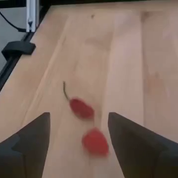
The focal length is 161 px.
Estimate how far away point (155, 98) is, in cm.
18.9
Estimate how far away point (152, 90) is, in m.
0.20
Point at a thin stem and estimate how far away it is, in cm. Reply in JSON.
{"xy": [64, 90], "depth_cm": 21.9}
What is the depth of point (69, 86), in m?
0.22
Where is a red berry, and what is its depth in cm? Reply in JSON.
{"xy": [95, 141], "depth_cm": 16.0}
